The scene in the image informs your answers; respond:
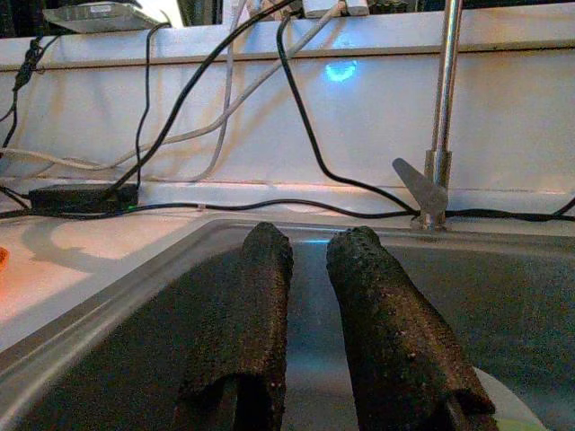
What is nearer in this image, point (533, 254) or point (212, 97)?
point (533, 254)

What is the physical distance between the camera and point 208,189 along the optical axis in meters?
0.50

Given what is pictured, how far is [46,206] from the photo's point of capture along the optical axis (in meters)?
0.49

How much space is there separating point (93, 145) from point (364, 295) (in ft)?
1.83

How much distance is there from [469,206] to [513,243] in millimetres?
86

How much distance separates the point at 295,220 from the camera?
0.45m

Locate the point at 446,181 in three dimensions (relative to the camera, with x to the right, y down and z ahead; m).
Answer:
(0.175, -0.032, 0.393)

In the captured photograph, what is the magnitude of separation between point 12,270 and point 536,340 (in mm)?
496

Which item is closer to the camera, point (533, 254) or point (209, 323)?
point (209, 323)

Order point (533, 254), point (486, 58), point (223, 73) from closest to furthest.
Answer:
point (533, 254) → point (486, 58) → point (223, 73)

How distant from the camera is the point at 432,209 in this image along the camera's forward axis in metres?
0.37

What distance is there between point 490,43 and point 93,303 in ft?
1.47

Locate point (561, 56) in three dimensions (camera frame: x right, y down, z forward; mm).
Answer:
(298, -167, 389)

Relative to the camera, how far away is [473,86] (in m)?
0.41

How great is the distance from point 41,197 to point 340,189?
1.316ft

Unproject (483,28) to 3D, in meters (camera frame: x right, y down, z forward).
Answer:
(0.207, -0.192, 0.377)

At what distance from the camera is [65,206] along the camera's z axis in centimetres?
48.3

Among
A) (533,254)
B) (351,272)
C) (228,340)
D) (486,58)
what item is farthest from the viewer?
(486,58)

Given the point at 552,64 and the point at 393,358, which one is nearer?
the point at 393,358

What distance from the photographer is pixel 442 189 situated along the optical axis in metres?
0.37

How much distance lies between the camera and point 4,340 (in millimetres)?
209

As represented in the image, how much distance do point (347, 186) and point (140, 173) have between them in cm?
29.6

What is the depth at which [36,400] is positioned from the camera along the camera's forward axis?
172 millimetres
